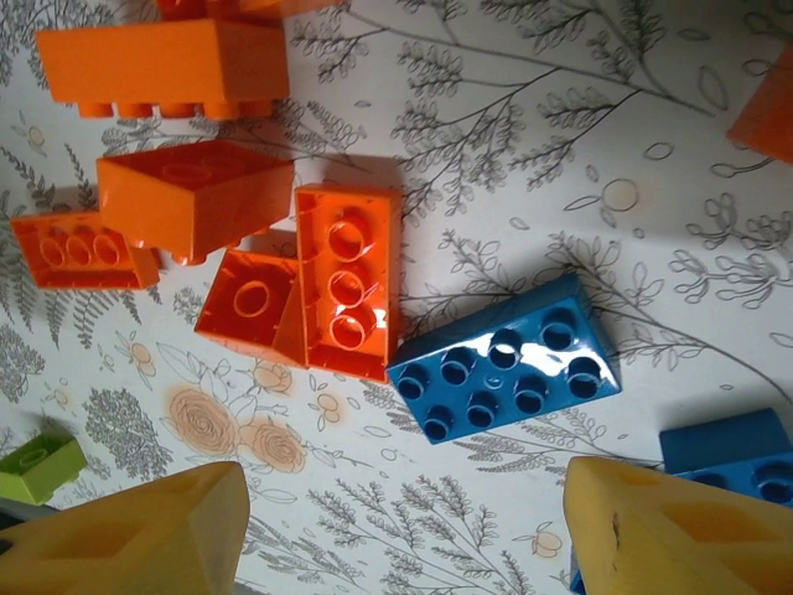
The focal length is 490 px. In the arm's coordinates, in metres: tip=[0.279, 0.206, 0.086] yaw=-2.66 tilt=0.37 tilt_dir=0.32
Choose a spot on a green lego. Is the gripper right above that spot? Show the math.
Green lego: pixel (51, 461)
Where the gripper would land: (471, 352)
Offset right in the picture ≈ -0.230 m
Offset up in the picture ≈ -0.110 m
Picture right, in the arm's axes = (cos(yaw), sin(yaw)) = (cos(-2.66), sin(-2.66)) = (-0.886, -0.463)
Picture up, in the arm's axes = (-sin(yaw), cos(yaw)) = (0.463, -0.886)
Move = offset right * picture right + offset up * picture up = -0.230 * (-0.886, -0.463) + (-0.110) * (0.463, -0.886) = (0.153, 0.204) m
New position = tip + move = (0.279, 0.206) + (0.153, 0.204) = (0.432, 0.410) m
Length of the move = sqrt(0.153^2 + 0.204^2) = 0.255 m
Lined up (within 0.02 m)? 0.255 >= 0.02, so no
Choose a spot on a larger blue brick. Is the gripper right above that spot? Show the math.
Larger blue brick: pixel (533, 353)
Where the gripper would land: (471, 352)
Offset right in the picture ≈ 0.017 m
Offset up in the picture ≈ 0.002 m
Picture right, in the arm's axes = (cos(yaw), sin(yaw)) = (cos(-2.66), sin(-2.66)) = (-0.886, -0.463)
Picture up, in the arm's axes = (-sin(yaw), cos(yaw)) = (0.463, -0.886)
Move = offset right * picture right + offset up * picture up = 0.017 * (-0.886, -0.463) + 0.002 * (0.463, -0.886) = (-0.014, -0.010) m
New position = tip + move = (0.279, 0.206) + (-0.014, -0.010) = (0.265, 0.196) m
Length of the move = sqrt((-0.014)^2 + (-0.010)^2) = 0.017 m
Lined up (within 0.02 m)? 0.017 < 0.02, so yes
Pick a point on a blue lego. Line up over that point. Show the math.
Blue lego: pixel (741, 453)
Where the gripper would land: (471, 352)
Offset right in the picture ≈ 0.074 m
Offset up in the picture ≈ -0.021 m
Picture right, in the arm's axes = (cos(yaw), sin(yaw)) = (cos(-2.66), sin(-2.66)) = (-0.886, -0.463)
Picture up, in the arm's axes = (-sin(yaw), cos(yaw)) = (0.463, -0.886)
Move = offset right * picture right + offset up * picture up = 0.074 * (-0.886, -0.463) + (-0.021) * (0.463, -0.886) = (-0.075, -0.016) m
New position = tip + move = (0.279, 0.206) + (-0.075, -0.016) = (0.204, 0.190) m
Length of the move = sqrt((-0.075)^2 + (-0.016)^2) = 0.077 m
Lined up before moving (within 0.02 m)? 0.077 >= 0.02, so no
